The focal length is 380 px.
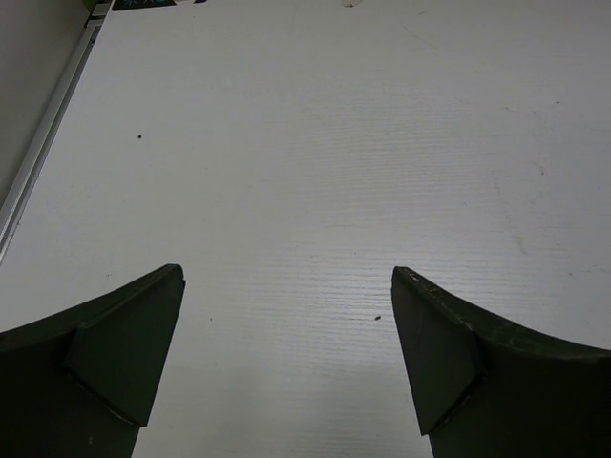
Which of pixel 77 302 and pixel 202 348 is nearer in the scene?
pixel 202 348

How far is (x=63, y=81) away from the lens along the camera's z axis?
14.94 inches

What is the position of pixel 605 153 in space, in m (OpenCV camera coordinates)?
(0.211, -0.055, 0.255)

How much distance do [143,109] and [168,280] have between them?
0.830 feet

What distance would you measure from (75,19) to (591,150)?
0.531 m

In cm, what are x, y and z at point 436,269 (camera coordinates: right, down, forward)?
(8.8, 2.3, 23.6)

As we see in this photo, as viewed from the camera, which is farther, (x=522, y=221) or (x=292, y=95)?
(x=292, y=95)

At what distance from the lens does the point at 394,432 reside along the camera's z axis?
0.201 m

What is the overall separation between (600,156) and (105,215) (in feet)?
1.183

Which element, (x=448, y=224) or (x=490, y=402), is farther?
(x=448, y=224)

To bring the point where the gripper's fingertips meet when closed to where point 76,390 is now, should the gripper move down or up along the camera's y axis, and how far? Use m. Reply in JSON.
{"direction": "down", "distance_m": 0.018}

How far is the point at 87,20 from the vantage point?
0.431 meters

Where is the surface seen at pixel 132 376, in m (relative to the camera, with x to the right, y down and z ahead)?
(-0.048, 0.041, 0.107)

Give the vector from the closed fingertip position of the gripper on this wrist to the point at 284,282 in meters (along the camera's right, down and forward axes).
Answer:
(-0.003, 0.016, 0.097)

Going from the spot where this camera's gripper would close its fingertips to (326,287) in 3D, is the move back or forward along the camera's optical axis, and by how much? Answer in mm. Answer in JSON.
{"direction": "forward", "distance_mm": 92}

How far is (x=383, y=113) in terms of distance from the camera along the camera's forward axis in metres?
0.295

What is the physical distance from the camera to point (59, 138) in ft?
1.091

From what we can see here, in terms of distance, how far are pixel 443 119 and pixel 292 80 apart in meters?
0.130

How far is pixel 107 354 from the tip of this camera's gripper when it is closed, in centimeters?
7.2

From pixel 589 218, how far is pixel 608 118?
0.281 feet

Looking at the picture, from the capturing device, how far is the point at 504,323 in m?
0.087

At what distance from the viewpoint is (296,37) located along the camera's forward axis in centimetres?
34.6

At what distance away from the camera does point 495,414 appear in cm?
6.9

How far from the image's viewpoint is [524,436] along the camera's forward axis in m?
0.063

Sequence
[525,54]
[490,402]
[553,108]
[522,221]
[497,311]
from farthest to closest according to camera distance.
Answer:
[525,54] → [553,108] → [522,221] → [497,311] → [490,402]

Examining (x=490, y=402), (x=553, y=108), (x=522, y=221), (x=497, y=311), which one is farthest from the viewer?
(x=553, y=108)

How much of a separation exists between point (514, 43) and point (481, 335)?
0.323 meters
